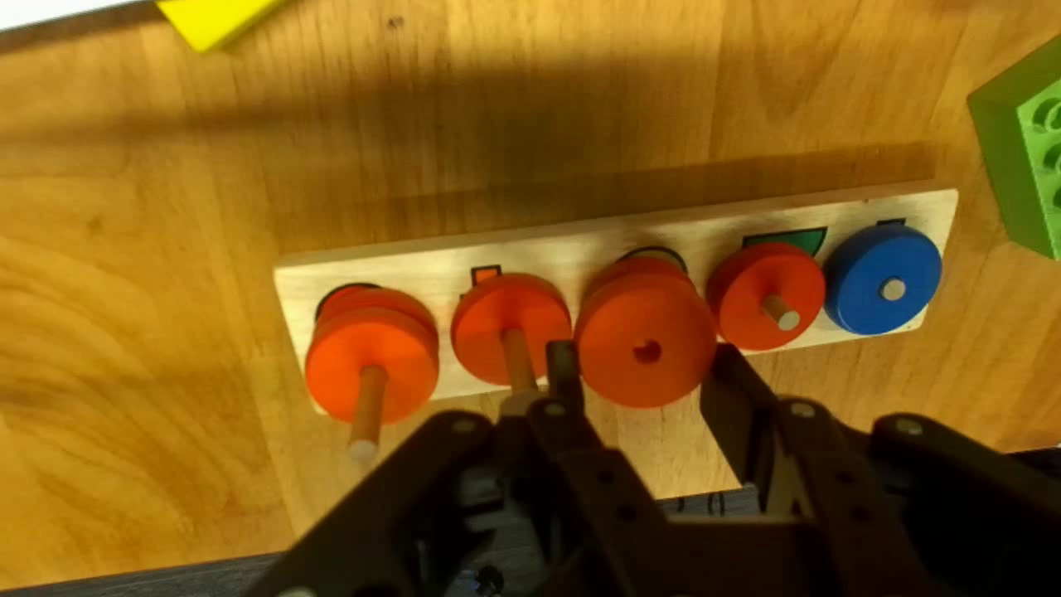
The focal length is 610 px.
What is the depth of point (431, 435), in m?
0.115
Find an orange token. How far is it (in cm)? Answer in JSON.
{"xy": [646, 326], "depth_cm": 15.7}
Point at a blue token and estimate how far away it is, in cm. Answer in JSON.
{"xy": [882, 268], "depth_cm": 18.3}
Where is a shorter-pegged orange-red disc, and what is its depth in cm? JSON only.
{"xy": [514, 301], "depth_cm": 17.5}
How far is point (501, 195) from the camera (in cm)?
18.3
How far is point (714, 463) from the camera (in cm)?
24.8
